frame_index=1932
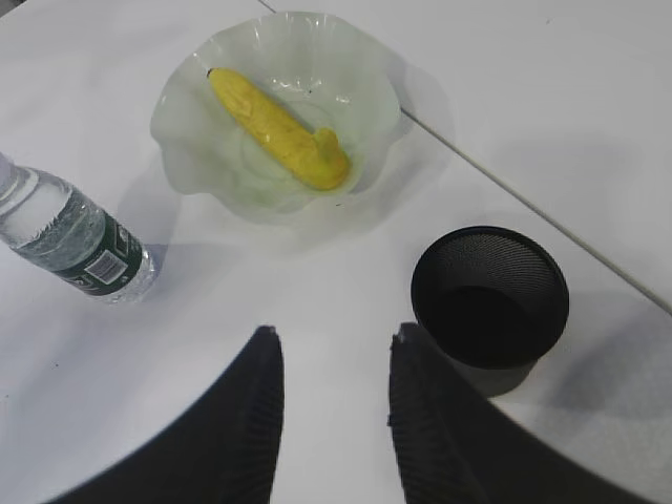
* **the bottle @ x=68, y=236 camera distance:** 342mm.
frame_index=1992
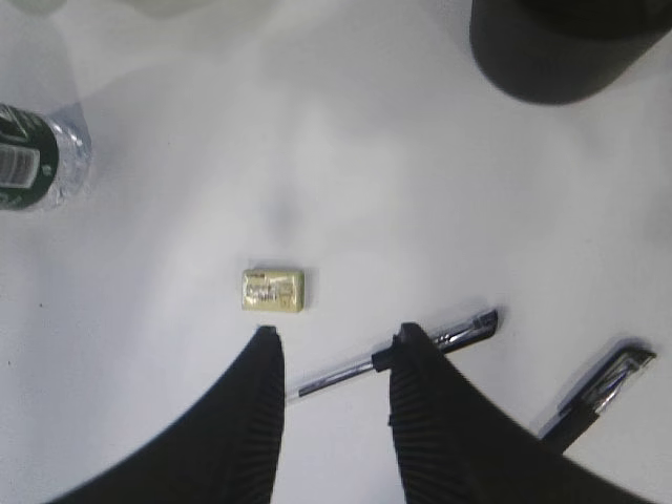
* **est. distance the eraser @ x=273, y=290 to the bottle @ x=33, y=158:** 138mm.
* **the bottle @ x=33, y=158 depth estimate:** 259mm.
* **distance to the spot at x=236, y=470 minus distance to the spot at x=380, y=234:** -214mm.
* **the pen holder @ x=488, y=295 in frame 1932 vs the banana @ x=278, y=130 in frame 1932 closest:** The pen holder.
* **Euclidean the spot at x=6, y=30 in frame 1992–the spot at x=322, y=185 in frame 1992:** 229mm.
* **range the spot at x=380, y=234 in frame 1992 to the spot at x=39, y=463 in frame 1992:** 265mm.
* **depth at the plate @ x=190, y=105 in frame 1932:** 454mm.
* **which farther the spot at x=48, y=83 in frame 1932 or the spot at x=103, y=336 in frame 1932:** The spot at x=48, y=83 in frame 1932.
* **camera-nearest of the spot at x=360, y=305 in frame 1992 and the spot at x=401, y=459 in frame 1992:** The spot at x=401, y=459 in frame 1992.
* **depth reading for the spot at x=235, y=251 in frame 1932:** 431mm.
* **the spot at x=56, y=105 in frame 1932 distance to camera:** 548mm.
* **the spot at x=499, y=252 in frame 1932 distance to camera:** 299mm.
